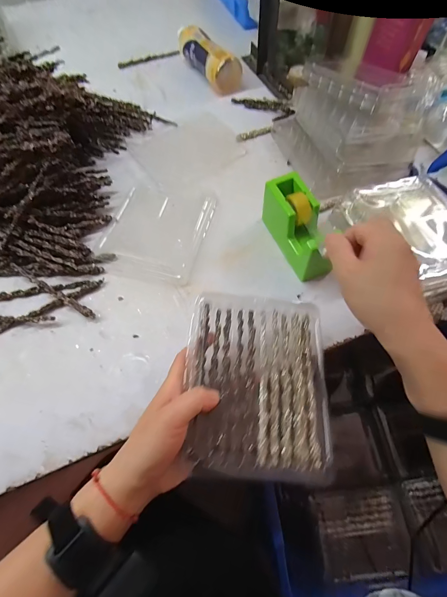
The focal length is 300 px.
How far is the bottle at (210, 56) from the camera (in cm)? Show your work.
Edges: (181, 28), (239, 90)
Real size ≈ 18.3 cm
Apparent size = √((239 − 181)² + (90 − 28)²) = 85 px
Distance from the camera = focal length × real size ÷ apparent size = 300 × 18.3 ÷ 85 = 64.6 cm
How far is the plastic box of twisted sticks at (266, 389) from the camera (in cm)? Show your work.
Edges: (254, 297), (254, 480)
Real size ≈ 19.1 cm
Apparent size = 480 − 297 = 183 px
Distance from the camera = focal length × real size ÷ apparent size = 300 × 19.1 ÷ 183 = 31.3 cm
